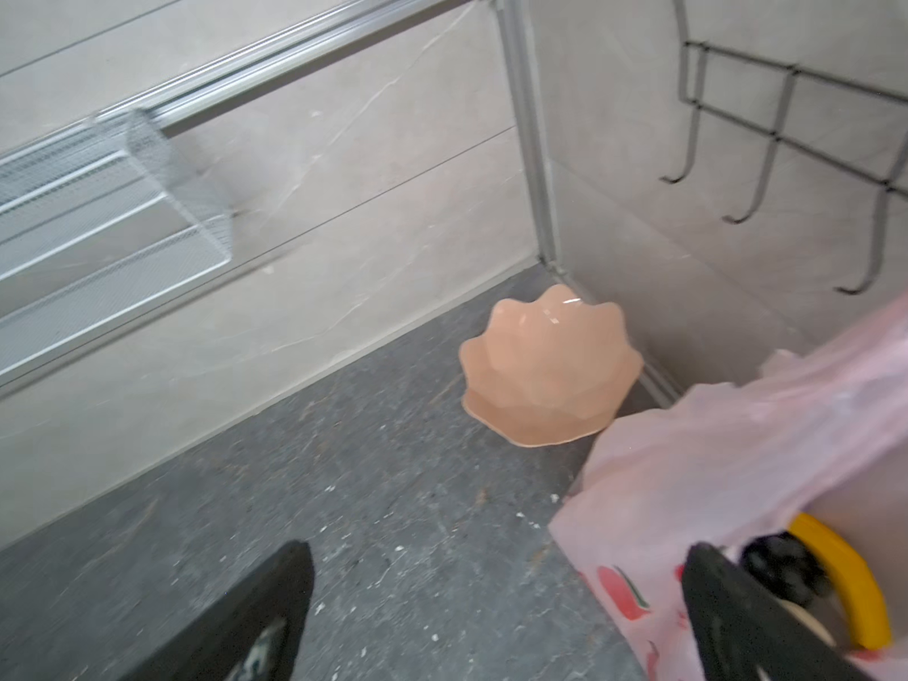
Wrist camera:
<question>For someone facing the lens head-on, which arm, left or right, would have to reach across their body to touch the plastic bag near (804, 424)?
(A) right
(B) left</question>
<answer>(A) right</answer>
<question>If I add a logo on one half, which half makes it overlap the yellow banana, right or left?
(A) right
(B) left</question>
<answer>(A) right</answer>
<question>Which direction in the camera image, right or left, would you advise sending the gripper so it ends up farther from the yellow banana?
(A) right
(B) left</question>
<answer>(B) left</answer>
<question>Compared with the right side of the image, does the left side show less or more of the plastic bag near (804, 424)?
(A) less
(B) more</question>
<answer>(A) less</answer>
